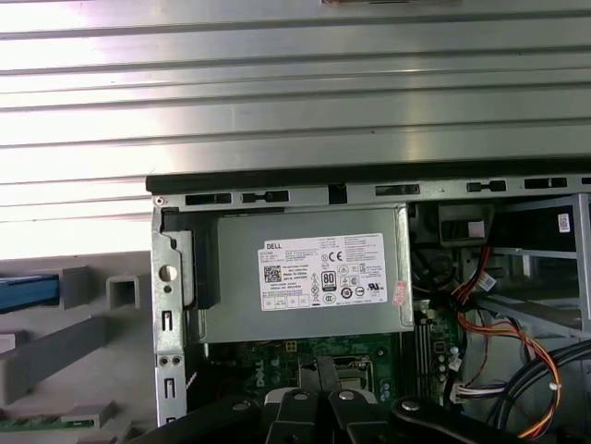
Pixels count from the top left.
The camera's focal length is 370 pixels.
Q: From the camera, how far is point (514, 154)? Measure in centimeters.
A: Maybe 39.1 cm.
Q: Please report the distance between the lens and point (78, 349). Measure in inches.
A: The camera is 12.7 in from point (78, 349).
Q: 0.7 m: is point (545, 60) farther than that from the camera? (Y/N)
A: N.
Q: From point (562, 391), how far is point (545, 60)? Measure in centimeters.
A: About 35.3 cm.
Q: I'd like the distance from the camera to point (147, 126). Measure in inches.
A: Depth: 15.1 in.
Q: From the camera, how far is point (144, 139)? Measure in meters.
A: About 0.383 m from the camera.
